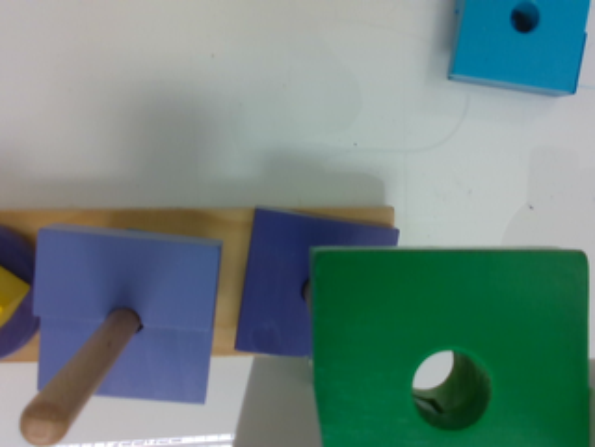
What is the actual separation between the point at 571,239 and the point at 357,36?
177mm

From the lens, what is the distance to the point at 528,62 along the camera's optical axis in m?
0.31

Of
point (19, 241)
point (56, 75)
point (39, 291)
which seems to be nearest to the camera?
point (39, 291)

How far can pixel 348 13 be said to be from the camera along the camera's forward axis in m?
0.33

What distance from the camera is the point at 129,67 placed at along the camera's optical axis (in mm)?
323

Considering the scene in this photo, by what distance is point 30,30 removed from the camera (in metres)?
0.32

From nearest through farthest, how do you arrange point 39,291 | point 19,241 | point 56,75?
1. point 39,291
2. point 19,241
3. point 56,75

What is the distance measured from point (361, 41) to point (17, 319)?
0.24 metres

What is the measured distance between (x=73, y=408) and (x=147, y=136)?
0.19 meters

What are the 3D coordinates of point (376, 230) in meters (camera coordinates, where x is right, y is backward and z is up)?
(0.042, -0.305, -0.004)

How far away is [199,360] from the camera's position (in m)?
0.26

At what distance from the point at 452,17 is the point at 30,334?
0.29 meters

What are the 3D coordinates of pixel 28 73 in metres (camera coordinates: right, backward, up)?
(-0.150, -0.321, 0.083)

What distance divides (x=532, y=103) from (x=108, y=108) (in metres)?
0.24

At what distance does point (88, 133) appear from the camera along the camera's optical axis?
0.33 meters

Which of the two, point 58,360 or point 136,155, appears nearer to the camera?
point 58,360

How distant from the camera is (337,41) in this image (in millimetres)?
328

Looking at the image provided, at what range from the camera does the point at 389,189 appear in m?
0.34

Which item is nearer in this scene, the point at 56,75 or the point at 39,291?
the point at 39,291

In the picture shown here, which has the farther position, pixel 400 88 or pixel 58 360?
pixel 400 88

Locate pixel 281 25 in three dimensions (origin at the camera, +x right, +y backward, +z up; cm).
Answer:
(-1.0, -32.6, 11.2)

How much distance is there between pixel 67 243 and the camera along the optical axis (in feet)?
0.80

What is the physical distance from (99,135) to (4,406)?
0.17m
